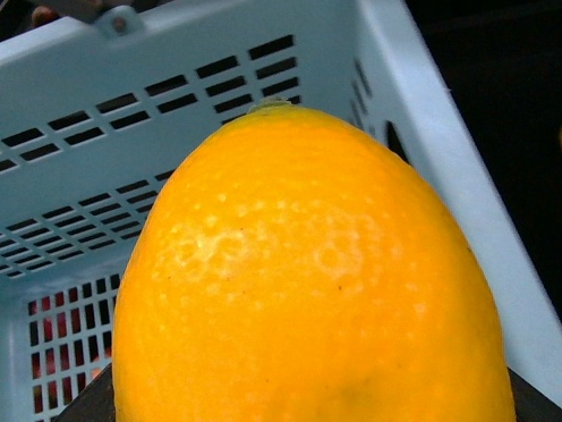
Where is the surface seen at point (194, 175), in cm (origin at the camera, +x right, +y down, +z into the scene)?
(-1.4, -0.6, 7.2)

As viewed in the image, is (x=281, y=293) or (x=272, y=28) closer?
(x=281, y=293)

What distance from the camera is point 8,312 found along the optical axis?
367 mm

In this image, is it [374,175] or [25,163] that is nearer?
[374,175]

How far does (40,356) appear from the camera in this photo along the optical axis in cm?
35.6

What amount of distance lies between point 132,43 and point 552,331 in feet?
0.687

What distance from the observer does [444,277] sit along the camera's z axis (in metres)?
0.064

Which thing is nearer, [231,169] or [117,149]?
[231,169]

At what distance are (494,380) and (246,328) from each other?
37mm

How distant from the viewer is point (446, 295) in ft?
0.207

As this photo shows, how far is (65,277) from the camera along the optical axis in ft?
1.255

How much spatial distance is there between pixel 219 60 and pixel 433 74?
11.2 cm

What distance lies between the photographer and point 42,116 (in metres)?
0.239

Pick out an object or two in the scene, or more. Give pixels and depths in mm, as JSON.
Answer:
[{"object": "lemon", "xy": [312, 298], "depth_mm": 58}]

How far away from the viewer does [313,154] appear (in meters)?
0.068

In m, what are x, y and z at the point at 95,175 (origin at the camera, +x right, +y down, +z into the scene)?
(-0.119, -0.023, 0.288)

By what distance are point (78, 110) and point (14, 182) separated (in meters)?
0.077

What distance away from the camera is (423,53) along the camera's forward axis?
186 mm
